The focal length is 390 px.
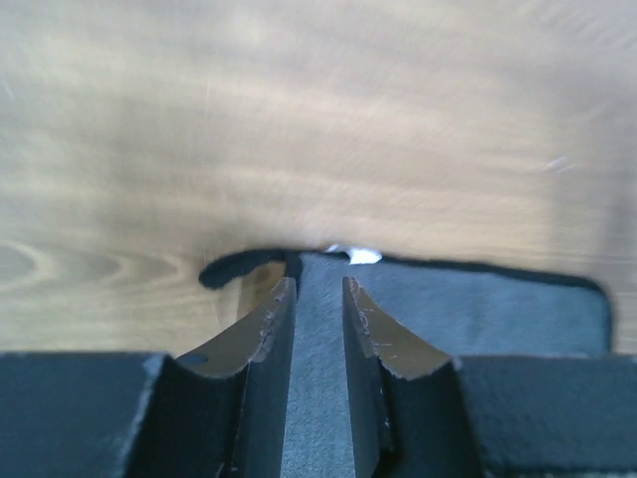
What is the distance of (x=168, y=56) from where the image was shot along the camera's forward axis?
199 millimetres

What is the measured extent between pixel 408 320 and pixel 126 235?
16.5cm

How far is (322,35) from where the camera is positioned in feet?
0.745

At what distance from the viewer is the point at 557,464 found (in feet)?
0.093

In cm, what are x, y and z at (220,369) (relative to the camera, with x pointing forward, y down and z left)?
(6.5, 2.2, 1.7)

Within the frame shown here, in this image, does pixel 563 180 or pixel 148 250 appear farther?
pixel 563 180

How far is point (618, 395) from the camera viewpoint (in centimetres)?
3.2

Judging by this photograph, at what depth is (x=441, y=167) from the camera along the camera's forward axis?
25.0 cm

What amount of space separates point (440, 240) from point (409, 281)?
3.4 cm

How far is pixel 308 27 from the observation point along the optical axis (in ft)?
0.736

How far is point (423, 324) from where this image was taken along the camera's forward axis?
0.241 metres

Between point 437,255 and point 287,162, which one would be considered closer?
point 287,162

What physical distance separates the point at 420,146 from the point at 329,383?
0.155 meters

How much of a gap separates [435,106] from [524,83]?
80 millimetres

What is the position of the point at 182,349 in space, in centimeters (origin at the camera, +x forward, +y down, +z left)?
(19.5, 5.7, 7.0)

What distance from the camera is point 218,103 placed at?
206 mm

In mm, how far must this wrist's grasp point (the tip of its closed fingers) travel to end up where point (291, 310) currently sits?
20

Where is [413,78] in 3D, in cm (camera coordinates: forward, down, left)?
(24.6, -10.0, -5.9)

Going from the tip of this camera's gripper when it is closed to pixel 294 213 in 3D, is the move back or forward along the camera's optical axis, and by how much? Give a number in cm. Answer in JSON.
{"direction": "forward", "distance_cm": 6.8}

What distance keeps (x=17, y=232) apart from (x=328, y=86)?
0.175 m

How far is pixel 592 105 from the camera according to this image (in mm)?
298

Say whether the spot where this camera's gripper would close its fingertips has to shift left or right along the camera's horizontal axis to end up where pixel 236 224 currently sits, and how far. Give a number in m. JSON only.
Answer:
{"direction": "left", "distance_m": 0.043}

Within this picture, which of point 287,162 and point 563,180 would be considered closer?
point 287,162

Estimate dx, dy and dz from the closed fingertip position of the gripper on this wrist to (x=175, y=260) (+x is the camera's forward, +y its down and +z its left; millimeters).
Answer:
(46, -5, 71)

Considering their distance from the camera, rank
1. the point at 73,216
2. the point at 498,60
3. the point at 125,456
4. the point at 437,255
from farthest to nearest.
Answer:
the point at 498,60 → the point at 437,255 → the point at 73,216 → the point at 125,456

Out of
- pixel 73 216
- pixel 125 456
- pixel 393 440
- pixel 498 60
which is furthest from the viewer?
pixel 498 60

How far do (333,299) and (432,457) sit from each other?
0.176 m
